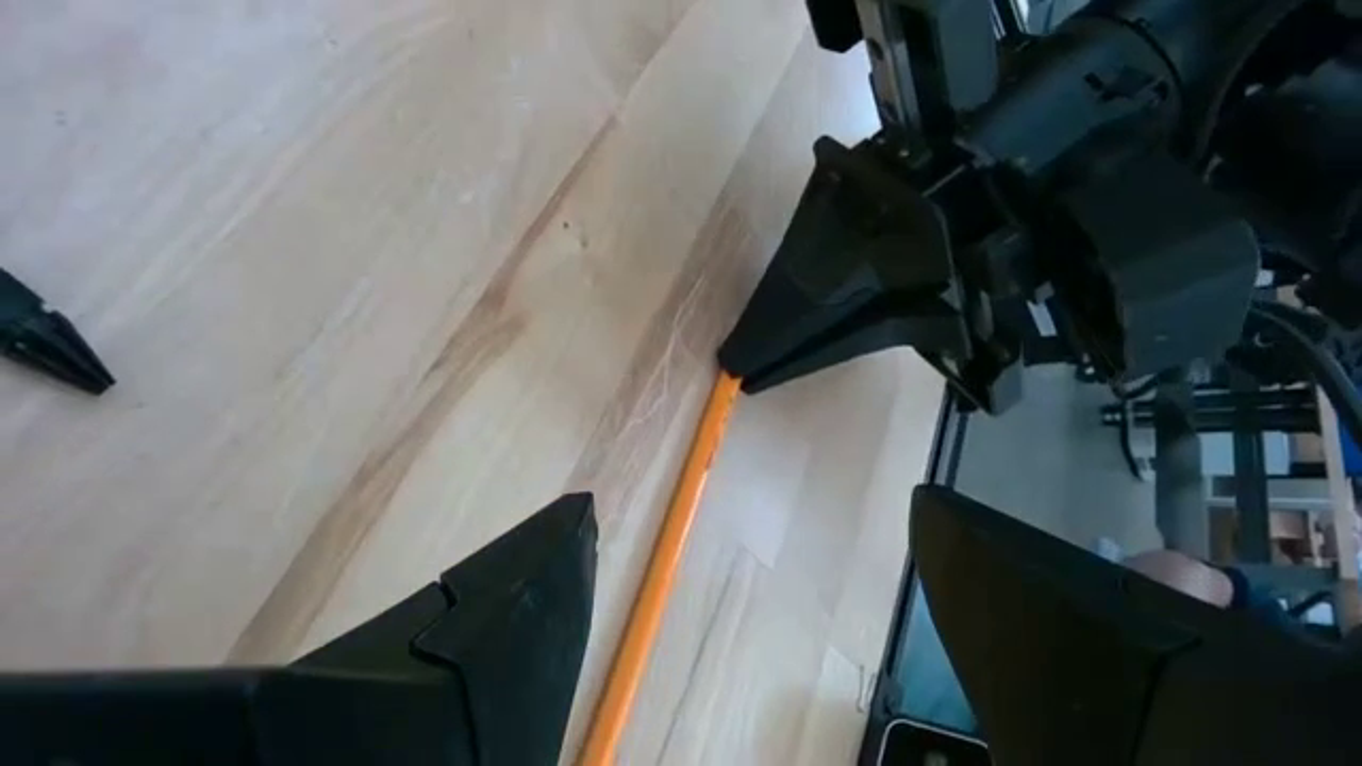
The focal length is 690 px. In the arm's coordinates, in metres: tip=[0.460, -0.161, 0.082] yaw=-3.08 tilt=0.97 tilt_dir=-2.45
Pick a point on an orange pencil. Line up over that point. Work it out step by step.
Orange pencil: at (650, 603)
Where the gripper would land: (468, 507)
Offset right in the picture ≈ 0.058 m
Offset up in the picture ≈ -0.028 m
Picture right, in the arm's axes = (cos(yaw), sin(yaw)) = (cos(-3.08), sin(-3.08)) = (-0.998, -0.062)
Picture up, in the arm's axes = (-sin(yaw), cos(yaw)) = (0.062, -0.998)
Move = offset right · picture right + offset up · picture up = 0.058 · (-0.998, -0.062) + (-0.028) · (0.062, -0.998) = (-0.060, 0.024) m
Target = tip + move = (0.460, -0.161) + (-0.060, 0.024) = (0.400, -0.137) m
Length of the move = √((-0.060)² + 0.024²) = 0.065 m
Already lined up (within 0.02 m)? 0.065 ≥ 0.02, so no
